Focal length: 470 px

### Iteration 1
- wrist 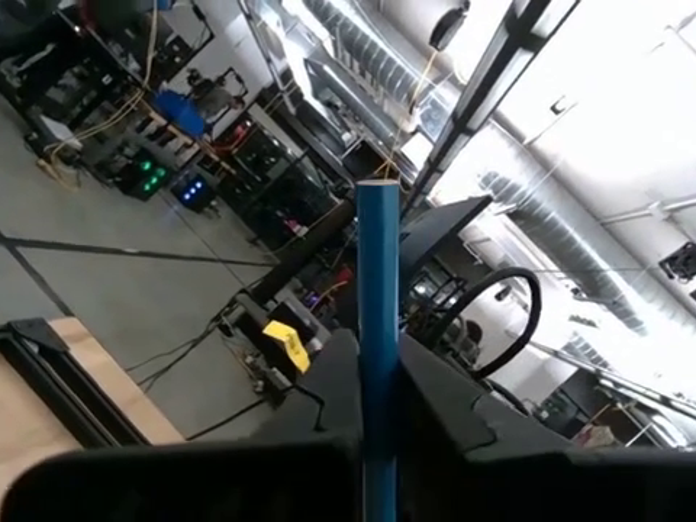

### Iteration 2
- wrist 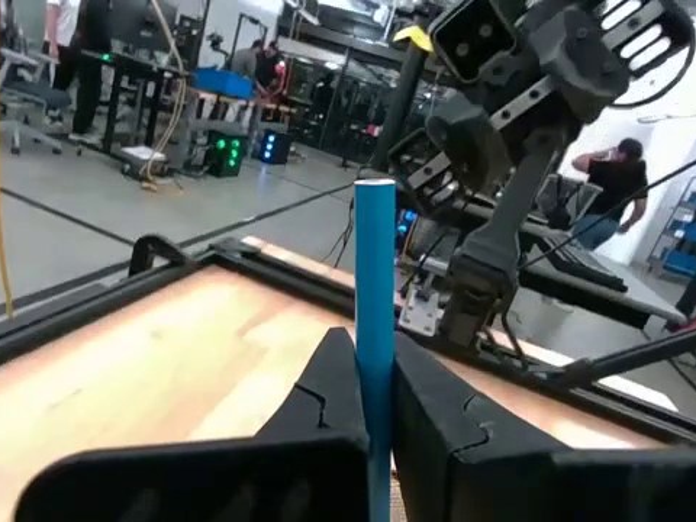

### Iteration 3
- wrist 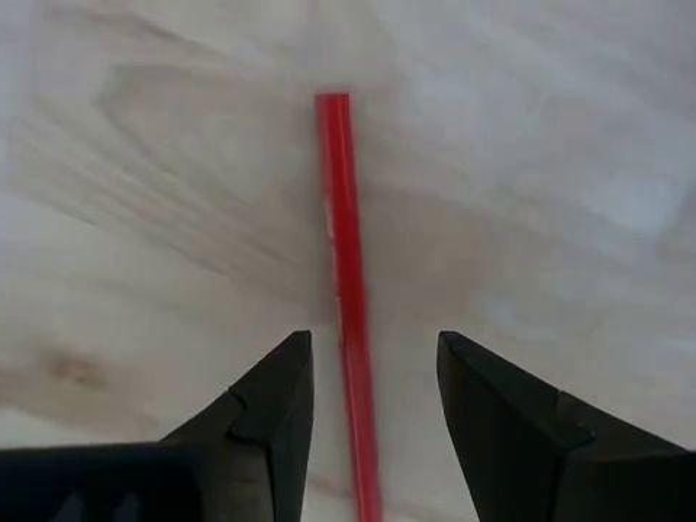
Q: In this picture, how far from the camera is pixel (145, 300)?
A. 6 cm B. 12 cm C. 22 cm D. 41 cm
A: B
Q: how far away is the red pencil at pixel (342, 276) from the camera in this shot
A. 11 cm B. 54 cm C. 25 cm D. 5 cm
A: A
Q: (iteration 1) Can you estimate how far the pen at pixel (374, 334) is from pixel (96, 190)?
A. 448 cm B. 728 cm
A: A
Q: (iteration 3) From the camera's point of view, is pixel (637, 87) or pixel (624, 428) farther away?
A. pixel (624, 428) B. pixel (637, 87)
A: B
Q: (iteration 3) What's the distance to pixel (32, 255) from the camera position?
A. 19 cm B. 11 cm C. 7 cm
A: B
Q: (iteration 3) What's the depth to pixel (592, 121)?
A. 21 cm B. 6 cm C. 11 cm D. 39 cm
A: C
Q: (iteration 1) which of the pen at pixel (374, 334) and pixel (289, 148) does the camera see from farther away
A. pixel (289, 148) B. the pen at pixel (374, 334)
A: A
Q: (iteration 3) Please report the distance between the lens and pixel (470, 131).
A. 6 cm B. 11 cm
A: B
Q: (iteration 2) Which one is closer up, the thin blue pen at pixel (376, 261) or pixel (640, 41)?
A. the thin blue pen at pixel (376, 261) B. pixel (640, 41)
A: A
